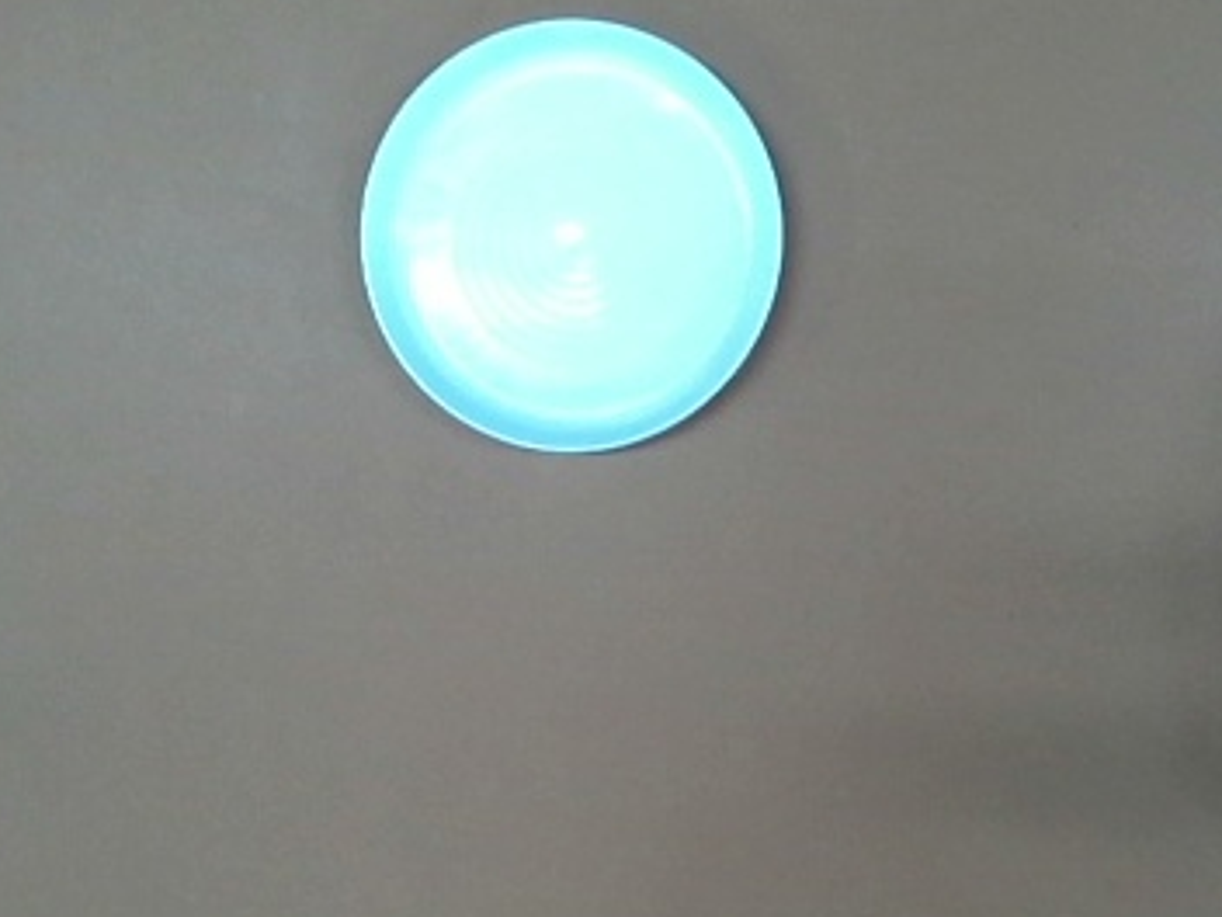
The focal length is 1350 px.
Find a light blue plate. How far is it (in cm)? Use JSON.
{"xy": [571, 230], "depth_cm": 59.8}
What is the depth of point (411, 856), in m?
0.644
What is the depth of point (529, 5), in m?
0.593
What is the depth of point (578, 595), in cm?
62.3
